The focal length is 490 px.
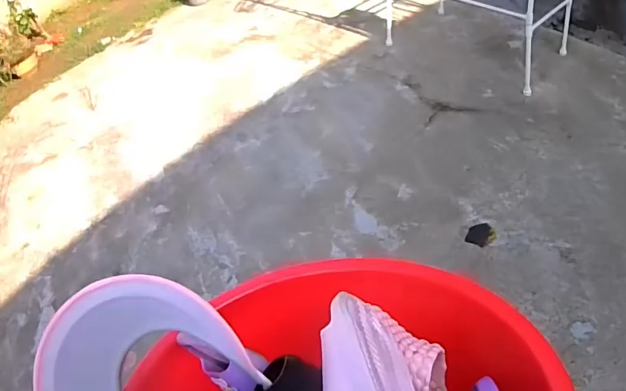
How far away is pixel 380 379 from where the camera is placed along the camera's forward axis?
446mm

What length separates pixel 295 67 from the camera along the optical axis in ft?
11.197

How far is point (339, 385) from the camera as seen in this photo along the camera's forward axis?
0.445 m

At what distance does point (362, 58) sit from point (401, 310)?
2942 mm

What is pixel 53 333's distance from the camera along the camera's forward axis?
15.84 inches

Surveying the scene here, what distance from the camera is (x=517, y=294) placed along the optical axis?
1.755 meters

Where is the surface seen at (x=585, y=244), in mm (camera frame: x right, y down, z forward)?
(1138, 194, 1840)

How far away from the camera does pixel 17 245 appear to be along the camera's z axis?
2.590m

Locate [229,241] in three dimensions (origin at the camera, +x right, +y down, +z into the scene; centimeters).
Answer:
(-38.2, 20.5, 221.4)

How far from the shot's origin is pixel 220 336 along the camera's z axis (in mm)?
467

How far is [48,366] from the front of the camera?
401mm

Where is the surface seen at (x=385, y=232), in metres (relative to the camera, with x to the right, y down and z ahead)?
(0.309, 0.158, 2.076)

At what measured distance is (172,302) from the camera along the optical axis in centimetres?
44.4
